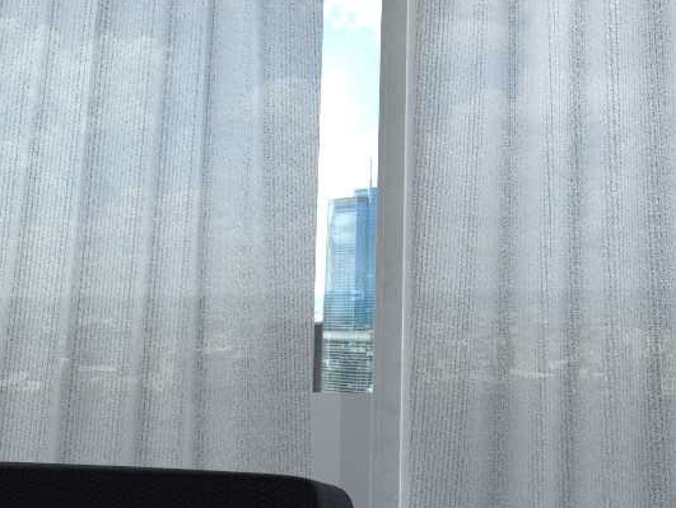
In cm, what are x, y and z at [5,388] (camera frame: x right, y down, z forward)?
(-62, 25, 207)

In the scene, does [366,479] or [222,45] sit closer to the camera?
[366,479]

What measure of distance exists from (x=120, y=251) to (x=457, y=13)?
2.51 feet

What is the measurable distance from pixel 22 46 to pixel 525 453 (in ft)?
4.29

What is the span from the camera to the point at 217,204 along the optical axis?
6.72 feet

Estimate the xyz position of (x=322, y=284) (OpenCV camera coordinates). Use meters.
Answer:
(-0.03, 0.06, 2.11)

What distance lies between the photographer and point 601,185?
1.91m

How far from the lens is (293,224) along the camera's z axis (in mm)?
2037

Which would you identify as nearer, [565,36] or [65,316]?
[565,36]

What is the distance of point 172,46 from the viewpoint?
2183mm

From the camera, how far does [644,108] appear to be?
187 centimetres

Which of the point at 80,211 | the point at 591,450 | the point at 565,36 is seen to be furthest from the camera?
the point at 80,211

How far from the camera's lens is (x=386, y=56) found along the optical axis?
2174mm

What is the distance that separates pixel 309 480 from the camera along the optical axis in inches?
49.3

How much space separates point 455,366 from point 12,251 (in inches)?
35.4

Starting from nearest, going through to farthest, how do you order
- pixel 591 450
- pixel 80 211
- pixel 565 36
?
pixel 591 450 → pixel 565 36 → pixel 80 211

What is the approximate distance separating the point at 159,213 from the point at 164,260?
9cm

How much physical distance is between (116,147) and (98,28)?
246 mm

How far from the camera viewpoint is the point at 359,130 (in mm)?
2175

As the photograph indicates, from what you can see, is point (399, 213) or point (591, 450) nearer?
point (591, 450)

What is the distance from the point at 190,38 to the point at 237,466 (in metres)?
0.85

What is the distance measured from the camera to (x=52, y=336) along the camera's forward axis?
2.13 metres

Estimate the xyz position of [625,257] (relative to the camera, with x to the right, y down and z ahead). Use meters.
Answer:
(0.46, 0.01, 1.86)
